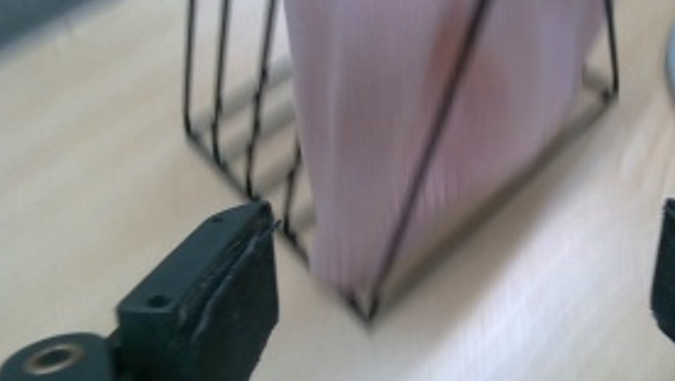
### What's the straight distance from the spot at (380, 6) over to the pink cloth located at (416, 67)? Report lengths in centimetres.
2.1 cm

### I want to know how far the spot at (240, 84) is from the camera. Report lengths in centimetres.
33.5 cm

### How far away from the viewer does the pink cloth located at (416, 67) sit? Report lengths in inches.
5.7 in

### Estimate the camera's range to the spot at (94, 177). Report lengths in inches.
12.3 in

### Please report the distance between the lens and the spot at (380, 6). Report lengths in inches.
5.2 in

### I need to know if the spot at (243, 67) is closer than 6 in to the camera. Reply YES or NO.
NO

